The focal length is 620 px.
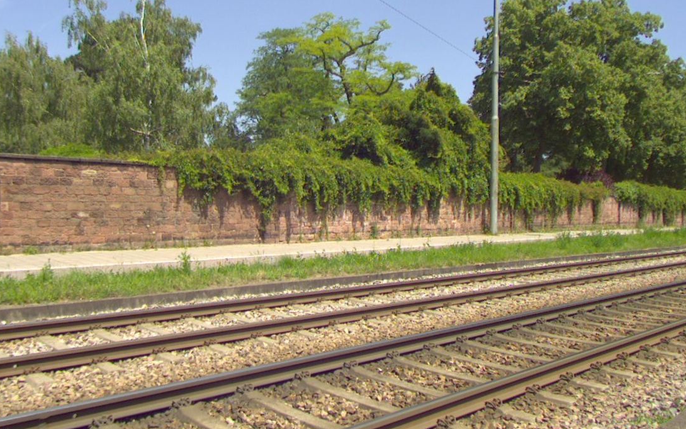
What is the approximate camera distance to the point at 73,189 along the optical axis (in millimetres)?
13743

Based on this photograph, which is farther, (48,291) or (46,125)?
(46,125)

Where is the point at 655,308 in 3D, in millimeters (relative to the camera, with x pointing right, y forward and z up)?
(4789, 10368, -1408)

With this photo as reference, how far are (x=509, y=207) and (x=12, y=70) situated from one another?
30622mm

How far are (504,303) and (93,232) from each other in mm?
9231

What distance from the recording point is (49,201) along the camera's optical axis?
13327mm

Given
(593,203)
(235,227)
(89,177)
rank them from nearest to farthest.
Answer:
(89,177) < (235,227) < (593,203)

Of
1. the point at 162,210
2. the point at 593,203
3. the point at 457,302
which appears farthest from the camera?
the point at 593,203

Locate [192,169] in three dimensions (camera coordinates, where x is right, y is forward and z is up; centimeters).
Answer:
(-389, 1585, 113)

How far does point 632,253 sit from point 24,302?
63.1 ft

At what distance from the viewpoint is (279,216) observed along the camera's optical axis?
18.3m

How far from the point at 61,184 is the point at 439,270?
8624 millimetres

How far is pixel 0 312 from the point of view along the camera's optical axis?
7.21 metres

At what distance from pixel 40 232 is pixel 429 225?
15.1 m

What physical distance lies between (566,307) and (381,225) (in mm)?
12624

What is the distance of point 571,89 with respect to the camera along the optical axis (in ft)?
131

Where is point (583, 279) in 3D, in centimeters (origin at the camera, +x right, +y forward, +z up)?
(496, 1375, -130)

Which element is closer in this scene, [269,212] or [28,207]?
[28,207]

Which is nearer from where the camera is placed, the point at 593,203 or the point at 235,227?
the point at 235,227

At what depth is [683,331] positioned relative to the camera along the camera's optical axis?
8293mm

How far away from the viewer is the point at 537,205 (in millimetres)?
31666

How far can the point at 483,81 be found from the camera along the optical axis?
51.4 m

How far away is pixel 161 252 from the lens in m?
14.3
